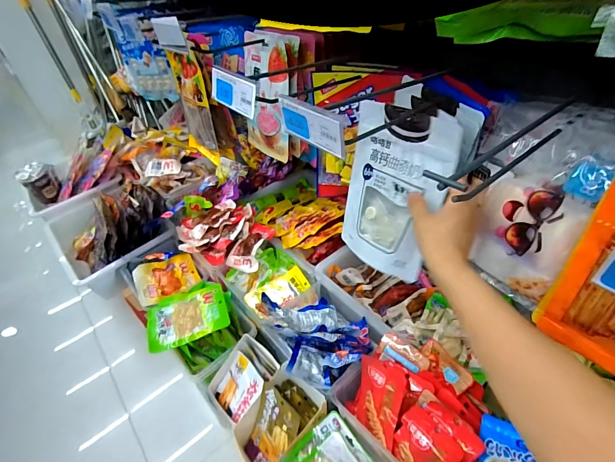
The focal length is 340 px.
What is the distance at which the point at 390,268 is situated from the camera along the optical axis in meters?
0.514

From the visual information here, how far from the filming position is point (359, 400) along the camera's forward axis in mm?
552

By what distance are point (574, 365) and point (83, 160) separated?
1.396m

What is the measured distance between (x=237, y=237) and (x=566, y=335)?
605mm

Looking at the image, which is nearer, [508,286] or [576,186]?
[576,186]

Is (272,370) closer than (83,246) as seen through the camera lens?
Yes

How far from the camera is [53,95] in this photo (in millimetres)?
1562

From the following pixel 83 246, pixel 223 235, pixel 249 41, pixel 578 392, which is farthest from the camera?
pixel 83 246

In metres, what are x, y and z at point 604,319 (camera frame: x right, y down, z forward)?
(0.326, 0.097, 0.377)

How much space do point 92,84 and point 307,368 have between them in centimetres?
166.1

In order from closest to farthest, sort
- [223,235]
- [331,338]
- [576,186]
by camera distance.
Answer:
[576,186]
[331,338]
[223,235]

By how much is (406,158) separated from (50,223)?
41.55 inches

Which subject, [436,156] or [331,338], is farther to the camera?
[331,338]

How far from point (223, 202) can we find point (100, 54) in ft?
3.769

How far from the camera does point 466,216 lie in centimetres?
40.0

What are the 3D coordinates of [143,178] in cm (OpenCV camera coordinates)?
(-51.2, -16.4, 107.1)

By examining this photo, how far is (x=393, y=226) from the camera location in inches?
19.72

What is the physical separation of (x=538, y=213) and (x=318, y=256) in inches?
17.51

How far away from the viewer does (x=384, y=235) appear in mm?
512

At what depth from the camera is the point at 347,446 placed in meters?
0.534

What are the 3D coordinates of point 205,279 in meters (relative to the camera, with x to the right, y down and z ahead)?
(-0.243, 0.116, 0.821)

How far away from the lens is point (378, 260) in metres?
0.527

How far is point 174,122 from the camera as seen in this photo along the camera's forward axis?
1.352 m
